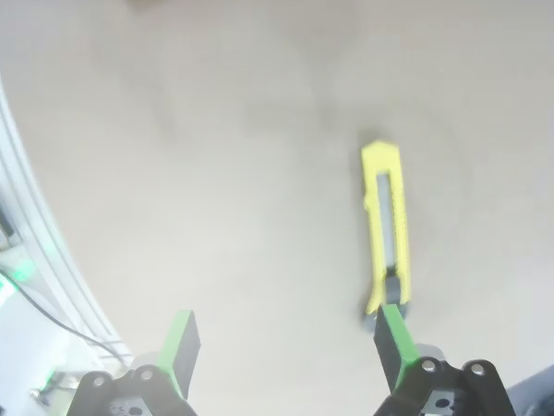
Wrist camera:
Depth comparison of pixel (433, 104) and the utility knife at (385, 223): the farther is the utility knife at (385, 223).
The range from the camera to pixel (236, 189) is 0.20 m.
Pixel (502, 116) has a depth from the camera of 0.18 m.
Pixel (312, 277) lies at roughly 0.23 m from the camera.
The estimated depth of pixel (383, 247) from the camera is 0.22 m.
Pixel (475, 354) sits 0.27 m from the camera.
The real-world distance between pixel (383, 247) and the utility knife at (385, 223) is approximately 0.02 m.
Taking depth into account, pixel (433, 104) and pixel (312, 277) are 0.14 m apart.
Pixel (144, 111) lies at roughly 0.18 m from the camera.
